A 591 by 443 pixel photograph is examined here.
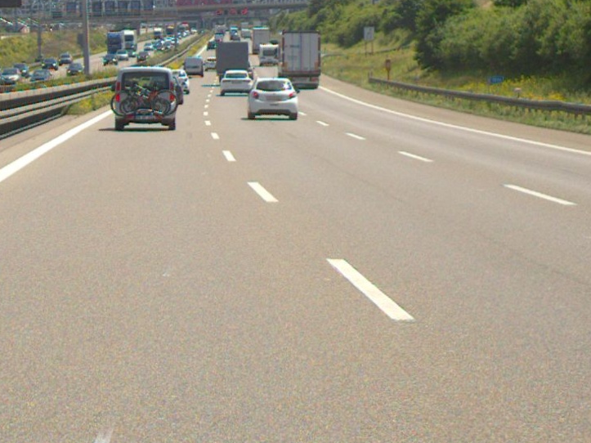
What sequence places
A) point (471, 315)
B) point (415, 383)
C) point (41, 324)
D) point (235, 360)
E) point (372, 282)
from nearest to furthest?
1. point (415, 383)
2. point (235, 360)
3. point (41, 324)
4. point (471, 315)
5. point (372, 282)

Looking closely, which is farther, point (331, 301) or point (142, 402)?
point (331, 301)

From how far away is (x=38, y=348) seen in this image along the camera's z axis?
1560 centimetres

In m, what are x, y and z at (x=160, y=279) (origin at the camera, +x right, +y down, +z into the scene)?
(-1.01, 0.44, 21.13)

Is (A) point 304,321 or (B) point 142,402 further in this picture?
(A) point 304,321

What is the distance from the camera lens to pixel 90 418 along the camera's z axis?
12499 millimetres

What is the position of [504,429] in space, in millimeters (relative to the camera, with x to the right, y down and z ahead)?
(909, 896, 12293)

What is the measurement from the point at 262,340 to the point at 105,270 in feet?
19.1

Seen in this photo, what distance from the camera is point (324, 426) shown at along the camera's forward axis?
1240cm

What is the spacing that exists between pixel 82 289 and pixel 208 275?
161 centimetres

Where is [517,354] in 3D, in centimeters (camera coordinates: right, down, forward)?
(123, 73, 1573)

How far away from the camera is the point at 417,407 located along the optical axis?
13079 mm

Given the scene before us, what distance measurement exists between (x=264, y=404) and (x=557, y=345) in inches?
133

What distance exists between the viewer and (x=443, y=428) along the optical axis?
12.3 m

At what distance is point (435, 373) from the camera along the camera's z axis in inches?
574

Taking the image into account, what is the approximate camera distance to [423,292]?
1978cm

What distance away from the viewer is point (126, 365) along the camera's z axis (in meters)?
14.8

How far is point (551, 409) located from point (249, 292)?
6675mm

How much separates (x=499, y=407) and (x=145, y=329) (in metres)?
4.29

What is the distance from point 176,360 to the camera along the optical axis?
15.2 metres

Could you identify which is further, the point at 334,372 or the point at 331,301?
the point at 331,301

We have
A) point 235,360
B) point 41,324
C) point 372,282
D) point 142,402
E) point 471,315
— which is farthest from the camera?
point 372,282

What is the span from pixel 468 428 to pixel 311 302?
21.8ft
